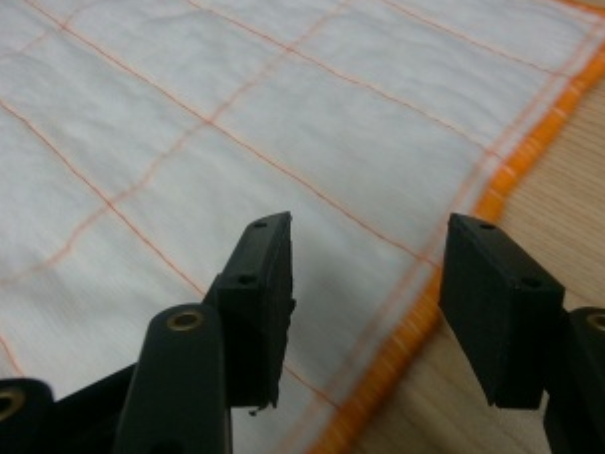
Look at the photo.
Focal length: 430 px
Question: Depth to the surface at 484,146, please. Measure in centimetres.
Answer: 14

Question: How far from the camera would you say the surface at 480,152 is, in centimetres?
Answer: 14

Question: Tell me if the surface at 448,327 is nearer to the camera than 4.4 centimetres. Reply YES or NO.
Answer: NO.

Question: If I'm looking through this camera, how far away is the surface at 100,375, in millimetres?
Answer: 109

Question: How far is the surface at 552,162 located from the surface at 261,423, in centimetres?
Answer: 11

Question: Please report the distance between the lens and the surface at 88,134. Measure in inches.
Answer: 6

